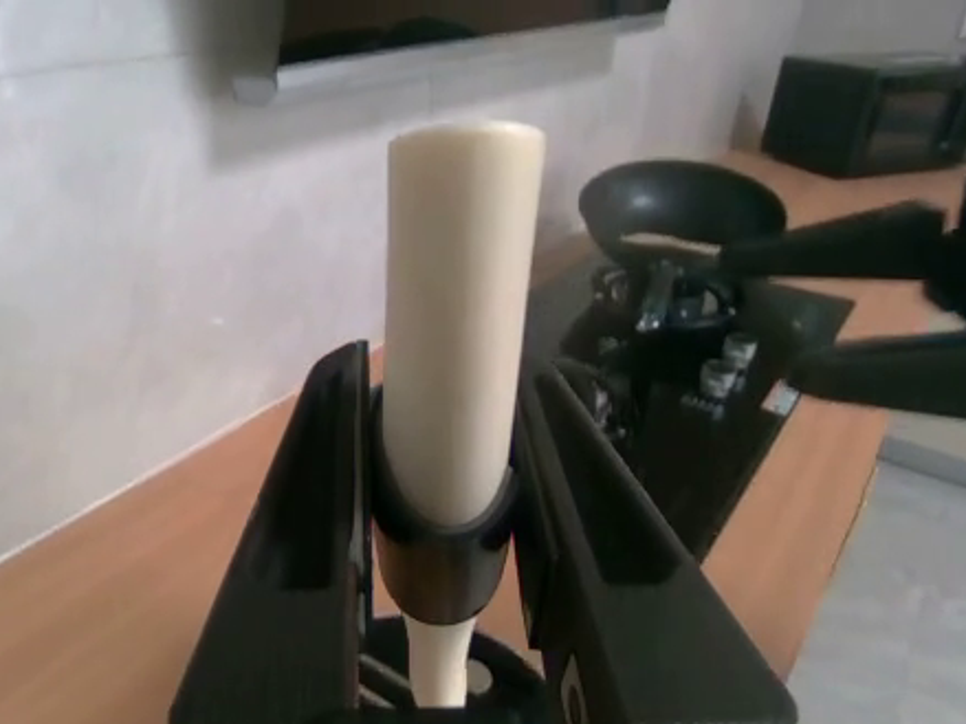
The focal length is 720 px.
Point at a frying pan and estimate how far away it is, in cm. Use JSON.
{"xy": [683, 207], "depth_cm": 104.1}
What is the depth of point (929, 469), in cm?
166.2
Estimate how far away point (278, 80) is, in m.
0.556
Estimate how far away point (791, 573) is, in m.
0.585
